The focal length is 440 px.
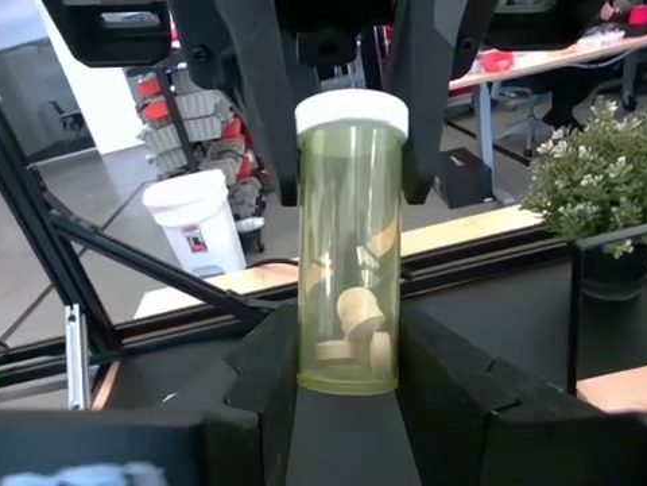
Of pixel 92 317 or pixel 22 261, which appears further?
pixel 22 261

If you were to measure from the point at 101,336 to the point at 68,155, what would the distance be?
5105mm

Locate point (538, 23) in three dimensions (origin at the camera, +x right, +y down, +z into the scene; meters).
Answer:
(0.083, -0.085, 0.173)

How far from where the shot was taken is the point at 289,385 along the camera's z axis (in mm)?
80

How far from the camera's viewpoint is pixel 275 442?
70mm

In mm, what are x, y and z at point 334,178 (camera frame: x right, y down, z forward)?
(2, -15, 101)

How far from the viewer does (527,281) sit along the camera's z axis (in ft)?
1.927

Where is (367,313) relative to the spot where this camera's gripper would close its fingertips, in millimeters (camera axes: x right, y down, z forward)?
(5, -3, -12)

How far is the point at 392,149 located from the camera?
10.5cm

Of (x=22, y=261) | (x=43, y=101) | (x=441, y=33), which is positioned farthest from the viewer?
(x=43, y=101)

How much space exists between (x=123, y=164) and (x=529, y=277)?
16.699 feet

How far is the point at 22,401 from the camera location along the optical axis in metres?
0.582

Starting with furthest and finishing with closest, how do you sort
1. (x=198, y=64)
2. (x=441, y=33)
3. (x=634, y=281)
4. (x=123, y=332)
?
1. (x=123, y=332)
2. (x=634, y=281)
3. (x=198, y=64)
4. (x=441, y=33)

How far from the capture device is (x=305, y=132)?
105 millimetres

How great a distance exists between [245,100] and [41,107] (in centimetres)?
558.8

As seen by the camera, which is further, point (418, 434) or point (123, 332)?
point (123, 332)

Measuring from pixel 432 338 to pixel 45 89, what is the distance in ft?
18.439

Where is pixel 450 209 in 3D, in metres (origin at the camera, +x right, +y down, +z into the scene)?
(0.790, -0.206, 2.765)

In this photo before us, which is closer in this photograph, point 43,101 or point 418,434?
point 418,434

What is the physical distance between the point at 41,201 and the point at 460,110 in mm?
4200

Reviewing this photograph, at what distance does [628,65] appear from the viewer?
11.338ft

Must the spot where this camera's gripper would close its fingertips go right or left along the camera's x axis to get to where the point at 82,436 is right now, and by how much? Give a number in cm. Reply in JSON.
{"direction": "left", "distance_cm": 2.3}

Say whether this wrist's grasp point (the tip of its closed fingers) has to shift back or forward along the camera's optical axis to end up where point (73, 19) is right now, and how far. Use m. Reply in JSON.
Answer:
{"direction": "forward", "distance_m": 0.033}

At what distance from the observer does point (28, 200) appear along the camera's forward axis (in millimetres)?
501

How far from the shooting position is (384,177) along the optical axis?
0.338 feet

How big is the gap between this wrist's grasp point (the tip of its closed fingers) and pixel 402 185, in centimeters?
3.7

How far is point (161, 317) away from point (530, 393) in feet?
2.168
